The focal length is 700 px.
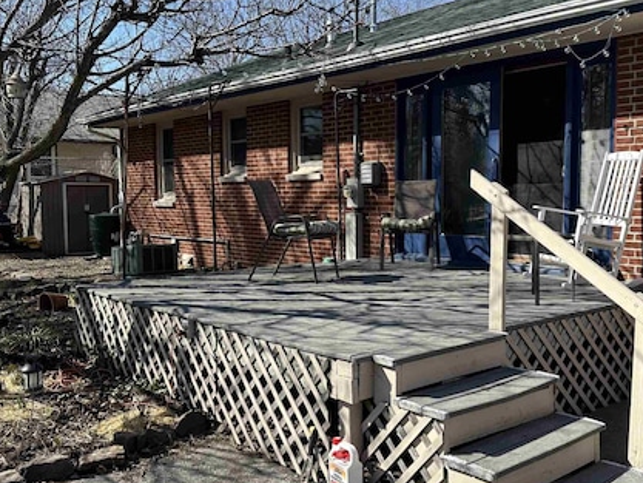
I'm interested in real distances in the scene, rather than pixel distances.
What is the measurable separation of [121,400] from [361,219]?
4.00m

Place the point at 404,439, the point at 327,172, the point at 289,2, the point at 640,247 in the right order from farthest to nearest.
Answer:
the point at 327,172 > the point at 289,2 > the point at 640,247 > the point at 404,439

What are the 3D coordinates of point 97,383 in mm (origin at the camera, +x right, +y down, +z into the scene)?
(-1576, 1000, 5009)

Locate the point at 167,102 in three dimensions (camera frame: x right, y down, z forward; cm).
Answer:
(-214, -193, 977)

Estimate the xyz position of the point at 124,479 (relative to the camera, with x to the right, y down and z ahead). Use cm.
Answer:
(-97, 117, 351)

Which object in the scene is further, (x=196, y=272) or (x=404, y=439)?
(x=196, y=272)

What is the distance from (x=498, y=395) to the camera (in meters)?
3.18

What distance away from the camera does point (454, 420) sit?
2949 millimetres

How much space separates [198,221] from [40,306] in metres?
3.69

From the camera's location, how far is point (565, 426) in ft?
10.6

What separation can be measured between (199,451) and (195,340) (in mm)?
767

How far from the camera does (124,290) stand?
5.78 metres

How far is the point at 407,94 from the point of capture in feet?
24.2

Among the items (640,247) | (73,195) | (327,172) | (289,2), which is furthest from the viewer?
(73,195)

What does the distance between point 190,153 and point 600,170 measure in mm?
6834

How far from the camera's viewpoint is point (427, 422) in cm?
299

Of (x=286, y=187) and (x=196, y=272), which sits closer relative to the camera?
(x=196, y=272)

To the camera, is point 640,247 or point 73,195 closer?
point 640,247

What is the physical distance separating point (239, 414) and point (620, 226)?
128 inches

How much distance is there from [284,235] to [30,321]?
2840 millimetres

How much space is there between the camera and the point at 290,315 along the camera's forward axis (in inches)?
178

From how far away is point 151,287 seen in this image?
6.01m

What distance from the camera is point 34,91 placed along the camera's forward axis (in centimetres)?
1382
